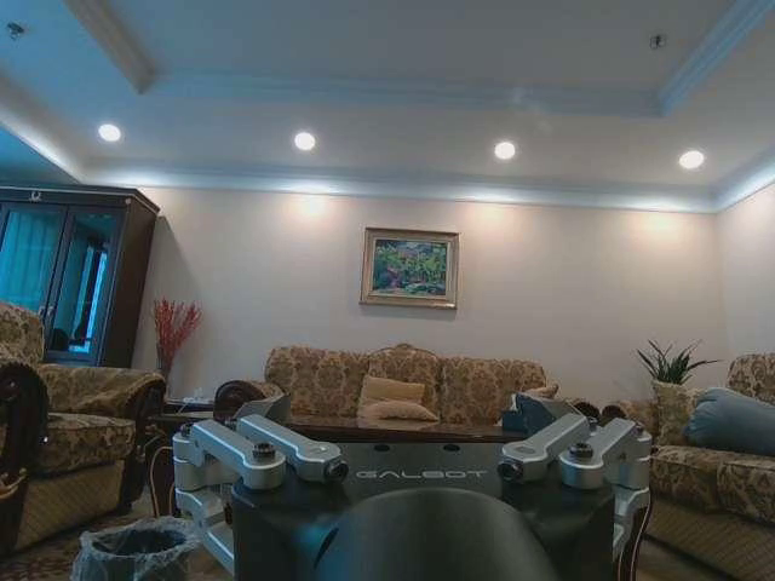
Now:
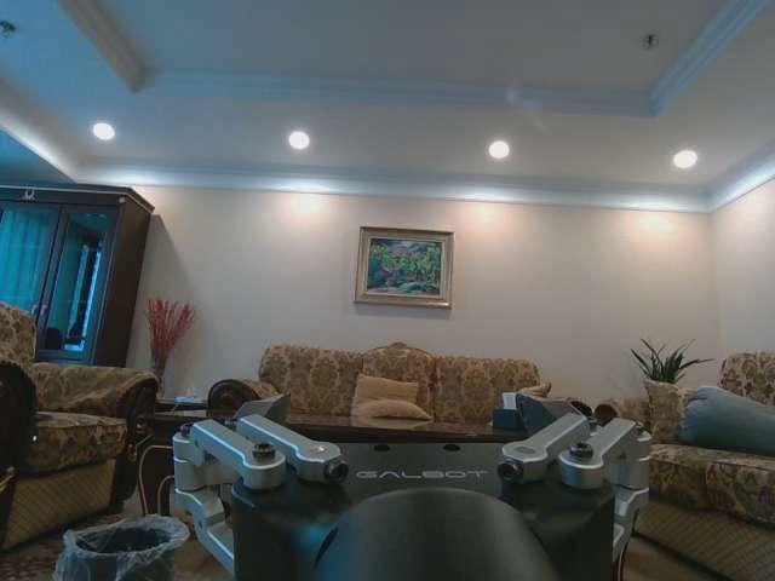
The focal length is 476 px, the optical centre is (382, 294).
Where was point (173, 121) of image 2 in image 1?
[179, 122]
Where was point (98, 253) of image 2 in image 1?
[103, 254]
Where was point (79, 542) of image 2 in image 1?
[95, 544]
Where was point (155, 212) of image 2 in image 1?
[161, 213]
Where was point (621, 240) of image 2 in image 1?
[627, 241]
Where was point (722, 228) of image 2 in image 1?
[728, 228]
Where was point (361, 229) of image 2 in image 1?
[366, 230]
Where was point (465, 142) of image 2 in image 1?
[471, 143]
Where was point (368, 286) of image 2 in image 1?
[374, 287]
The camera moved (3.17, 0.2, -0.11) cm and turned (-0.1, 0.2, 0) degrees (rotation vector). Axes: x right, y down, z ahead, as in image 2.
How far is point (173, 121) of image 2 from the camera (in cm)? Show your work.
Same point in image 1: (179, 122)
Lens distortion: small
Corrected for the turn = (179, 122) rotated by (0.1, -0.2, 0) degrees = (177, 121)
Shift in x = 177 − 173 = 4 px, too small to triangulate
Estimated depth ≈ 351.1 cm
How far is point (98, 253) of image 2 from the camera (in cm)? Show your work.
Same point in image 1: (103, 254)
Lens distortion: small
Corrected for the turn = (103, 254) rotated by (0.1, -0.2, 0) degrees = (101, 253)
Shift in x = 101 − 98 = 3 px, too small to triangulate
Estimated depth ≈ 355.9 cm
